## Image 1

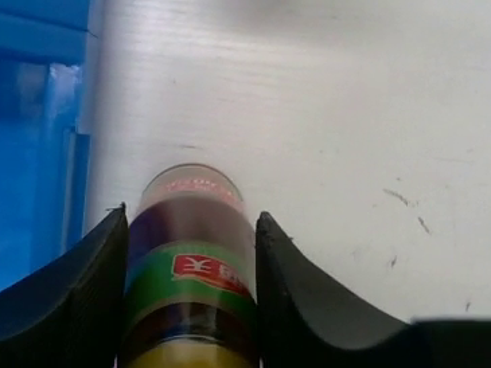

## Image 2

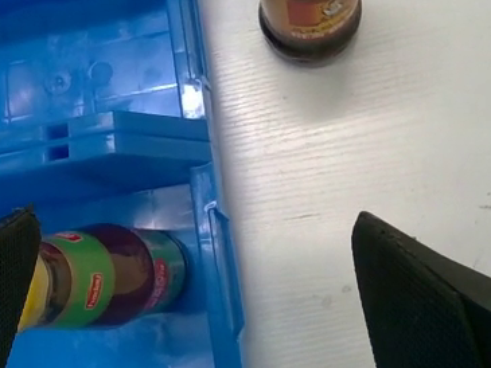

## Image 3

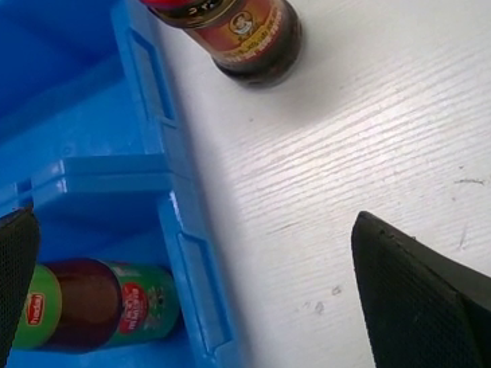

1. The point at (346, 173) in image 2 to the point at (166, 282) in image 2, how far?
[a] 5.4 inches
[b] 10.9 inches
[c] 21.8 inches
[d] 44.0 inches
[a]
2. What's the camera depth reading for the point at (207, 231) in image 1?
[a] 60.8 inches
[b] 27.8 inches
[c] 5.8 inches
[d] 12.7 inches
[c]
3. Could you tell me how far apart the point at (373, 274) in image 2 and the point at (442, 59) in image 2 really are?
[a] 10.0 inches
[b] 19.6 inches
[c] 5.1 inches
[a]
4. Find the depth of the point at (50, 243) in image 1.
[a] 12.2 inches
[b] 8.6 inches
[b]
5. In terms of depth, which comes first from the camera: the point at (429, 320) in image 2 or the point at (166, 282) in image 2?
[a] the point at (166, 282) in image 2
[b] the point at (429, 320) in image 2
[b]
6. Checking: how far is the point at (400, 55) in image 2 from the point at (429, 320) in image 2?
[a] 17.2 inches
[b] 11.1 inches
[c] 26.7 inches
[b]
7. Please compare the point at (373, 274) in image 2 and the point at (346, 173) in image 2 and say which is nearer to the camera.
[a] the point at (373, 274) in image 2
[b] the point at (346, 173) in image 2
[a]
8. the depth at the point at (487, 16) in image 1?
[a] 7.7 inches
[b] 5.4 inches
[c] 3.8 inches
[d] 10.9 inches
[d]
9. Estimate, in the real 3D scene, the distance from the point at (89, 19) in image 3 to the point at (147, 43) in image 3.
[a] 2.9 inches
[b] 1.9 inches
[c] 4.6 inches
[b]
